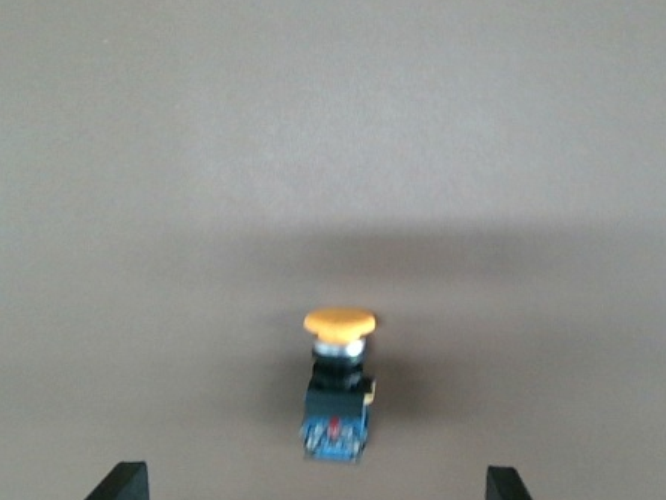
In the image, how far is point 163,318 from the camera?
34.6cm

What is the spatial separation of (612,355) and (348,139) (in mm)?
194

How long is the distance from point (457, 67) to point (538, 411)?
200 millimetres

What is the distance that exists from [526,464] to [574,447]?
1.17 inches

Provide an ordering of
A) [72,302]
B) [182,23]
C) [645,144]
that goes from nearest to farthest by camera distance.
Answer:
[645,144], [182,23], [72,302]

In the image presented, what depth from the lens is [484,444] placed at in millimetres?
333

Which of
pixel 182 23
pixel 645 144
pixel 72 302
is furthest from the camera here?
pixel 72 302

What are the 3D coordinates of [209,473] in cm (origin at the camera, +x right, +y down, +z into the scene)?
(-7.6, 13.8, 35.4)

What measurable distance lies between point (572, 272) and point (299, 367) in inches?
6.54

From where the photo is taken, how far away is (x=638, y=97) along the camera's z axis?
30.4 cm

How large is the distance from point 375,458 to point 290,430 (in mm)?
54

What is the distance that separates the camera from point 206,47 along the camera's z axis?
0.327 metres

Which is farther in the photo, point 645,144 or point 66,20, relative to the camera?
point 66,20

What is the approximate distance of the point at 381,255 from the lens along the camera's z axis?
328mm

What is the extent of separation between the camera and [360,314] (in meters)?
0.325

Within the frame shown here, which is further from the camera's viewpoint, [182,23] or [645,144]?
[182,23]

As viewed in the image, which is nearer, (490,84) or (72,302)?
(490,84)

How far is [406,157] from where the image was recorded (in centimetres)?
32.1

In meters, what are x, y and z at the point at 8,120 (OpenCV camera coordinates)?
(-0.188, -0.075, 0.344)

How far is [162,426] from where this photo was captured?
35.4 centimetres

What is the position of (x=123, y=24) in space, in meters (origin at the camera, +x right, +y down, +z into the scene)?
(-0.117, -0.125, 0.330)

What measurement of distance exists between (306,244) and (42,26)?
19.3cm

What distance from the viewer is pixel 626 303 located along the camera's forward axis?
316mm
